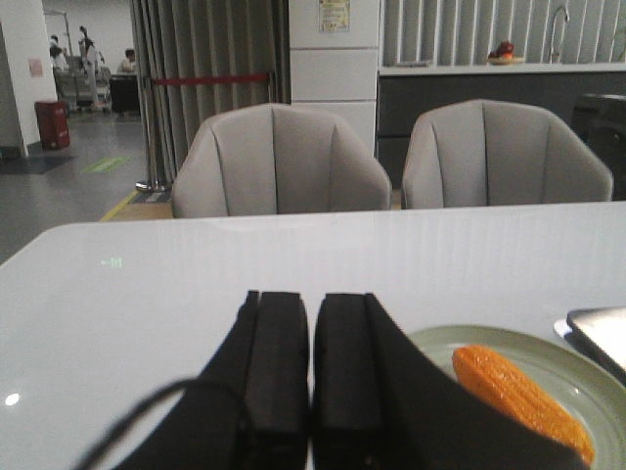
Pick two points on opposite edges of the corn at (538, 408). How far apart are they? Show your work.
True size ≈ 12.0 cm
Endpoints: (453, 352), (592, 444)
Size in the image = sqrt((592 - 453)^2 + (444 - 352)^2) = 167 px
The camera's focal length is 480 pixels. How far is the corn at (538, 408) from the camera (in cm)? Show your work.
Distance = focal length * true size / size in the image = 480 * 12.0 / 167 = 34.5 cm
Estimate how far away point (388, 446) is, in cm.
7.3
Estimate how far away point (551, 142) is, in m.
1.165
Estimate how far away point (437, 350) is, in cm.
44.6
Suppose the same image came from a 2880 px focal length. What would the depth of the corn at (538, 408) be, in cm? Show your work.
Distance = focal length * true size / size in the image = 2880 * 12.0 / 167 = 206.9 cm
